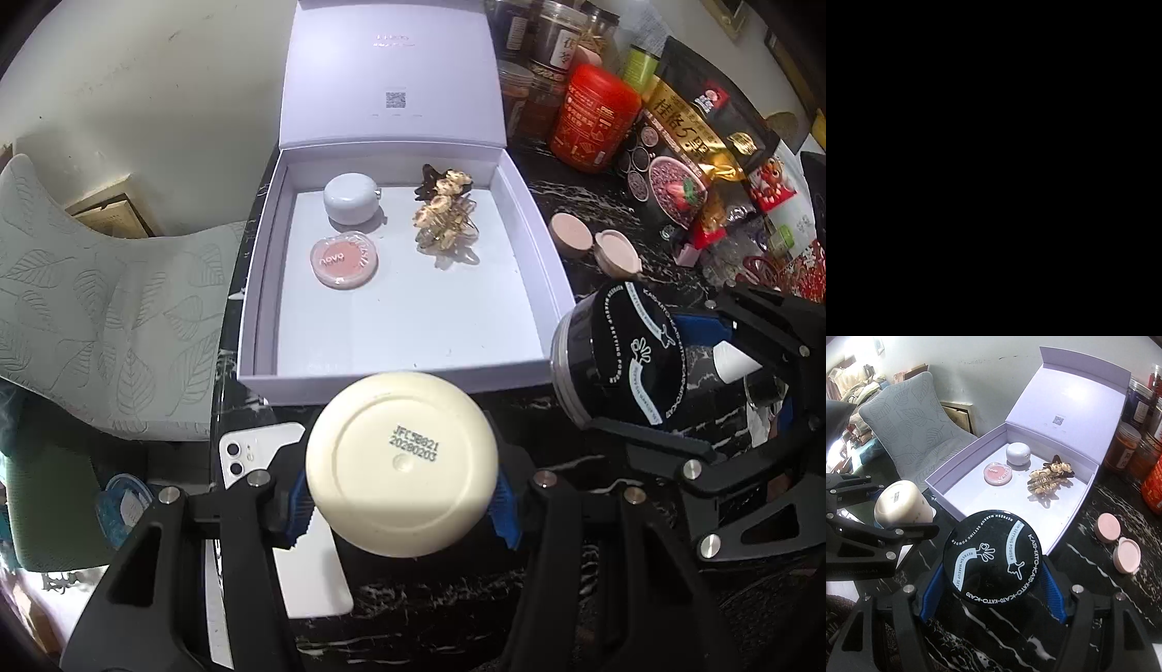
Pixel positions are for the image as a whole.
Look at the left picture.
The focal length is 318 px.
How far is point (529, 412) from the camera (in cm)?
22.8
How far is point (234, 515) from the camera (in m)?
0.06
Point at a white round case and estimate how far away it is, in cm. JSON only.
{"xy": [351, 199], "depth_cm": 24.6}
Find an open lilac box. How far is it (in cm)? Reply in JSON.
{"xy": [413, 323], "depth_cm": 24.6}
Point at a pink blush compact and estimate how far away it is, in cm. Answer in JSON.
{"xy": [345, 259], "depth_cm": 25.1}
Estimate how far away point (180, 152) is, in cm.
42.5
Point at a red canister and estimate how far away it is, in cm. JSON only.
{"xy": [594, 122], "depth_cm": 28.5}
